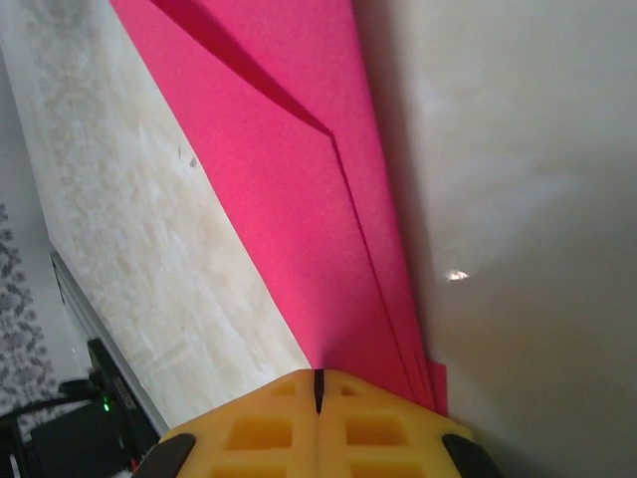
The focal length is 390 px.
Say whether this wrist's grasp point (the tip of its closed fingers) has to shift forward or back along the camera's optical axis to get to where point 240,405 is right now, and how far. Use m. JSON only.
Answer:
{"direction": "back", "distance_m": 0.020}

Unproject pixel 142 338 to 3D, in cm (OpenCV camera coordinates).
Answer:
(-10.6, 5.7, 23.5)

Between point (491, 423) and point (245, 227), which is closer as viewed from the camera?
point (491, 423)

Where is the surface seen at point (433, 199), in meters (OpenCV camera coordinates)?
(0.018, -0.007, 0.062)

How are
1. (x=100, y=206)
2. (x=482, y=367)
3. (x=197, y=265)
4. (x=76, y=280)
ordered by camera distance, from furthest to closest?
(x=76, y=280) > (x=100, y=206) > (x=197, y=265) > (x=482, y=367)

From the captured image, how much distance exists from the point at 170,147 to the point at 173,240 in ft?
0.124

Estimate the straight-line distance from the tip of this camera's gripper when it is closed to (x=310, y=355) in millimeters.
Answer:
9

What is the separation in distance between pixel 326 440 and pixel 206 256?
8.6 centimetres

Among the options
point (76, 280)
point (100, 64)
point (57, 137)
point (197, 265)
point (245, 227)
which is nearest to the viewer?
point (245, 227)

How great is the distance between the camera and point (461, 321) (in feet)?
0.208

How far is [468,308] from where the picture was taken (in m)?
0.062

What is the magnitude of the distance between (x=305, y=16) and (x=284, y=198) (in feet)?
0.109

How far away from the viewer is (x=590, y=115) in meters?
0.044

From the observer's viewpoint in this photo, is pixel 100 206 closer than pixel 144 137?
No

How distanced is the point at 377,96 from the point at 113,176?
0.175 m

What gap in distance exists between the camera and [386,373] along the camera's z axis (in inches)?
3.00

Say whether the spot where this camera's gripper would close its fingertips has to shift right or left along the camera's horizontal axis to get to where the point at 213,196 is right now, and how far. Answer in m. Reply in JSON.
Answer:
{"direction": "left", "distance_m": 0.033}

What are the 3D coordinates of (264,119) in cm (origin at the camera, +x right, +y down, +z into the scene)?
(-1.1, -2.4, 7.7)

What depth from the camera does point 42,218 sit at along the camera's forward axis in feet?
1.663

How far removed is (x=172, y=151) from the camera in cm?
13.4

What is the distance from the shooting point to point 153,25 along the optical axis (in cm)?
9.7

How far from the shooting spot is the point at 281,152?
0.077 meters

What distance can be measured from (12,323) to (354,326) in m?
0.635

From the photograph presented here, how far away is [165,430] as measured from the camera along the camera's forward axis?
25.0cm

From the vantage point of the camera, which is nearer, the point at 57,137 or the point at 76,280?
the point at 57,137

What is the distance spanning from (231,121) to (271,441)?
0.065 meters

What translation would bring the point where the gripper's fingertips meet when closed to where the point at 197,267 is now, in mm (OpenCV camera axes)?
(-45, -27, 49)
